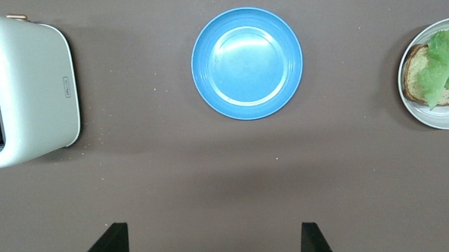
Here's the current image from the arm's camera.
> If the gripper moved sideways into the white toaster @ <34, 105>, which side of the gripper, right or left, would lead into the contact, as the camera sees it?
left
> Suppose a robot must pull the white toaster @ <34, 105>, not push it, so it ends up further off-centre in the image. Which side of the white toaster @ <34, 105> should the gripper hold, right or left?
left
